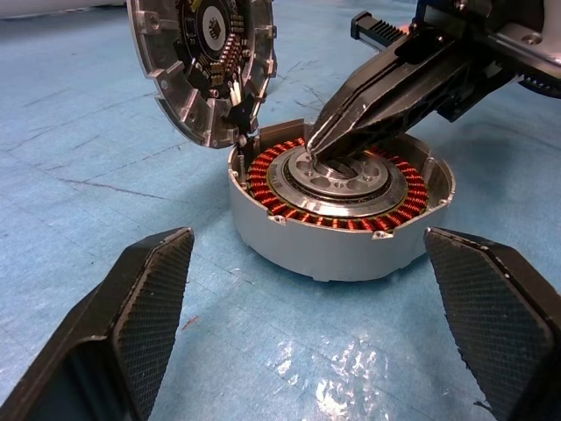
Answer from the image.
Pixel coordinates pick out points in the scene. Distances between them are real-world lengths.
The distance of the spot at (x=543, y=39) from the spot at (x=24, y=53) is about 44.5 cm.
From the viewpoint of this photo, the spot at (x=357, y=21) is 19.8 cm away.
From the viewpoint of this photo, the spot at (x=24, y=53) is 35.7 cm away.
From where the picture was taken, the spot at (x=510, y=338) is about 6.5 cm away.
Straight-line distance, the spot at (x=510, y=338) to the spot at (x=444, y=237): 3.2 cm.
From the lens, the spot at (x=444, y=237) is about 9.2 cm away.
From the viewpoint of this photo, the spot at (x=245, y=378) is 10.9 cm away.
